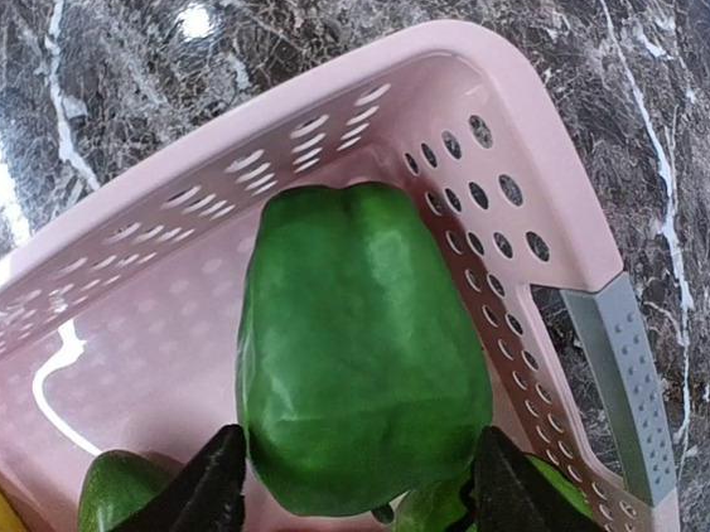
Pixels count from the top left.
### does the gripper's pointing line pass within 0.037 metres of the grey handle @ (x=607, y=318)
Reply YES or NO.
NO

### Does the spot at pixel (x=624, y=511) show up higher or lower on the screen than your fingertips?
lower

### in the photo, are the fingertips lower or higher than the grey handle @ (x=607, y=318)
lower

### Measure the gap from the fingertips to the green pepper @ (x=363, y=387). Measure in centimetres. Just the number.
1.9

